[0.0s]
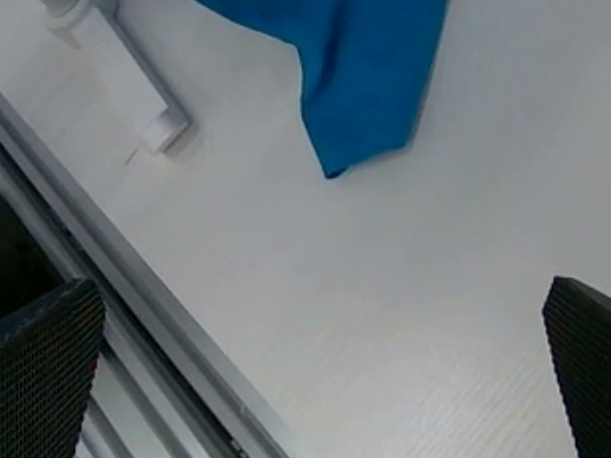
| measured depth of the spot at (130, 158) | 542 mm |
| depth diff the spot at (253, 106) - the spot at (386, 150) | 73 mm |
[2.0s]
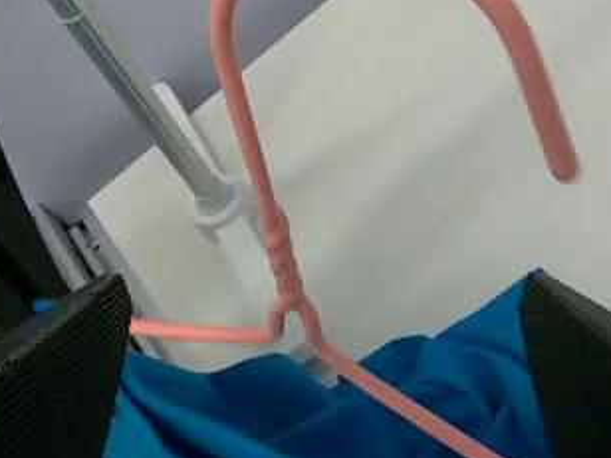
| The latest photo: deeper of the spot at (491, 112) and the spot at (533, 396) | the spot at (491, 112) |
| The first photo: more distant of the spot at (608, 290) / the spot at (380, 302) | the spot at (380, 302) |
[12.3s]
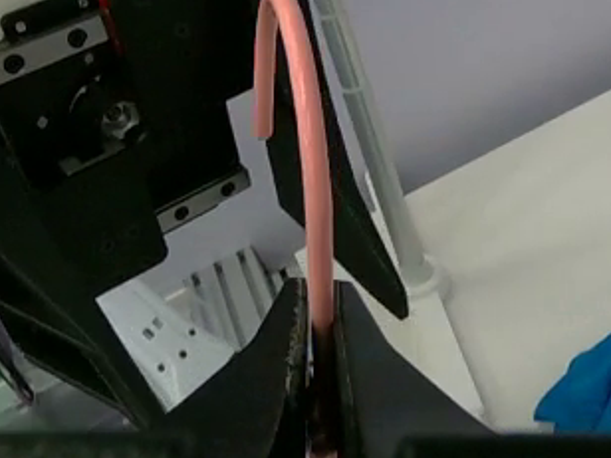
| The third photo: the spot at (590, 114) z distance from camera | 868 mm |
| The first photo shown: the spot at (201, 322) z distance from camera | 466 mm |
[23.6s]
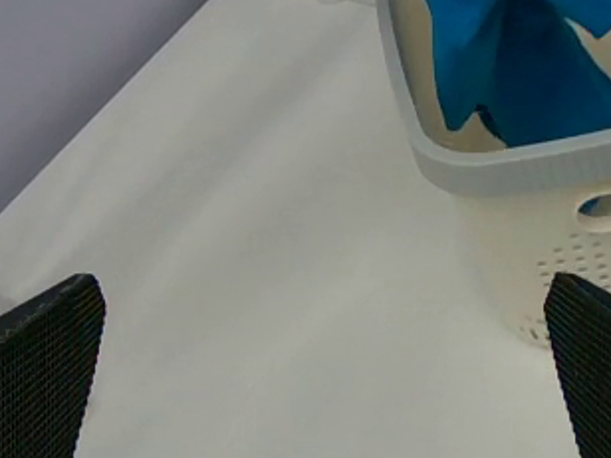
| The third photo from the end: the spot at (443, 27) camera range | 729 mm |
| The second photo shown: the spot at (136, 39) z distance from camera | 767 mm |
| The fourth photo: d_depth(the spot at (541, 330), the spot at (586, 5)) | 129 mm |
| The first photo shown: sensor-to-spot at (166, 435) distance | 456 mm |
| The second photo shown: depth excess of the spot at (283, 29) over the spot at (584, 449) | 746 mm |
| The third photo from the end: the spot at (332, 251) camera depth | 648 mm |
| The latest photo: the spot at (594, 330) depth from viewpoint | 124 mm |
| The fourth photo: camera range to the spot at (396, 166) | 682 mm |
